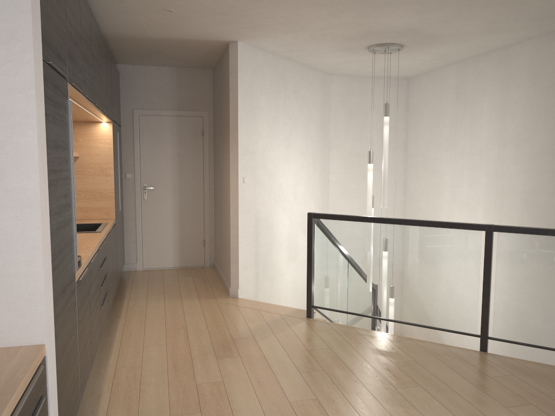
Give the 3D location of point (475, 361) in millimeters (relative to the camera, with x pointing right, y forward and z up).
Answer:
(1474, 3587, -1143)

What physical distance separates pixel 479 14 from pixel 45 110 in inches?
139

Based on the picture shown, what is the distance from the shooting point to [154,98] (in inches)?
248

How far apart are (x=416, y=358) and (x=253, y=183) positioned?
256 cm

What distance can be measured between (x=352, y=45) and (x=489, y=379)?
11.4 ft

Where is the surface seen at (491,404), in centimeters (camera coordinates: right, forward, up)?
(131, 294, -121)

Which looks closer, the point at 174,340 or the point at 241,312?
the point at 174,340

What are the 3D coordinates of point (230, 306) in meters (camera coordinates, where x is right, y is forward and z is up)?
(-0.48, 4.90, -1.00)

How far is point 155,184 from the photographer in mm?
6417

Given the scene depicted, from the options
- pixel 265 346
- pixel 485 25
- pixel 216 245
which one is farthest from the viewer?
pixel 216 245

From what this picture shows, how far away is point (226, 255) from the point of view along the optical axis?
550cm

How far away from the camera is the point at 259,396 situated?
3.03 meters

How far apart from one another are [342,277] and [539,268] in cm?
157

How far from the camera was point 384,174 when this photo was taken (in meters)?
5.15

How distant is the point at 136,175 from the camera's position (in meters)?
6.34

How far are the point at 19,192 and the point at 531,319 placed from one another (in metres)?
3.48

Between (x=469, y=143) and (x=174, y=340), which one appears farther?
(x=469, y=143)

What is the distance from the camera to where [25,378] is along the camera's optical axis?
5.37 feet

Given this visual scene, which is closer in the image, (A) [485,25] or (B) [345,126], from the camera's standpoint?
(A) [485,25]

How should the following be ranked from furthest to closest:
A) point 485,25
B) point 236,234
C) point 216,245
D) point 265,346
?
point 216,245 > point 236,234 > point 485,25 > point 265,346

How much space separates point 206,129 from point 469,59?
342 cm

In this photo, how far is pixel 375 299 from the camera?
13.8 ft

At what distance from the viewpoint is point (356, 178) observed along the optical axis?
23.3ft
